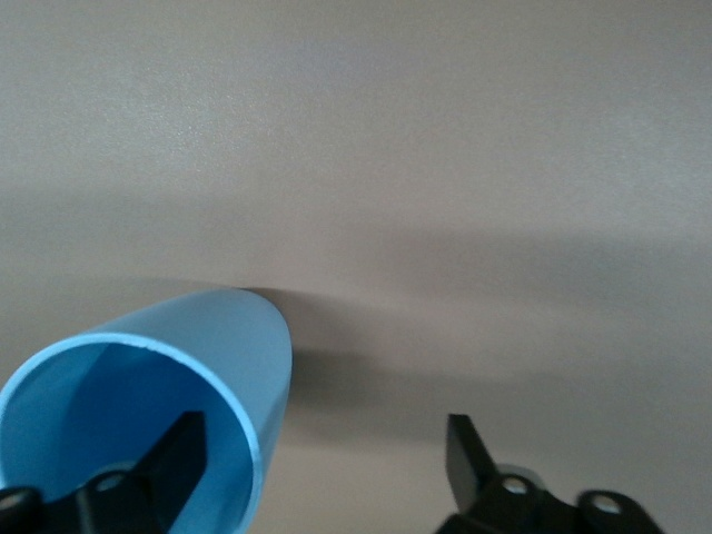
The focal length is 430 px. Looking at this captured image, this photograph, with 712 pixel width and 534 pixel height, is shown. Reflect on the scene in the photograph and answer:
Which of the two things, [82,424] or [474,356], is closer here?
[82,424]

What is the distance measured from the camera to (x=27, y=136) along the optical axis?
8.18 inches

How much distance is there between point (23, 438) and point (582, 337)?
0.23 m

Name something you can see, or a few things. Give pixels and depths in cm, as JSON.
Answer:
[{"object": "cup", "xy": [211, 356], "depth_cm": 12.2}]

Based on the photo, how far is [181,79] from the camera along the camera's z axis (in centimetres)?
19.9

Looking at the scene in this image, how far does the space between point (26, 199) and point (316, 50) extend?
162 mm

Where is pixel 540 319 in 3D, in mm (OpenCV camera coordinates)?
(89, 25, 211)

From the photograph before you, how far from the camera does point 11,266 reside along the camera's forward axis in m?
0.22

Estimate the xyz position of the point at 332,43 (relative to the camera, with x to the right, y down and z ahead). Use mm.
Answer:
(-12, -101, 192)

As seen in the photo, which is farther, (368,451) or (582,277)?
(368,451)

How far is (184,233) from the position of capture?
212 millimetres

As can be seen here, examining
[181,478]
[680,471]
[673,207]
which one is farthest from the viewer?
[680,471]

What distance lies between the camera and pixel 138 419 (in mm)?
178

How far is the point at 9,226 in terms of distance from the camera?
217 millimetres

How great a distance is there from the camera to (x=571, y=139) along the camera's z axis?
19.5 centimetres

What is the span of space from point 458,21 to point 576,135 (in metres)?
0.07

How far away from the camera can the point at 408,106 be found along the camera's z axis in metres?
0.20

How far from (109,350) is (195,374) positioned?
5.7cm
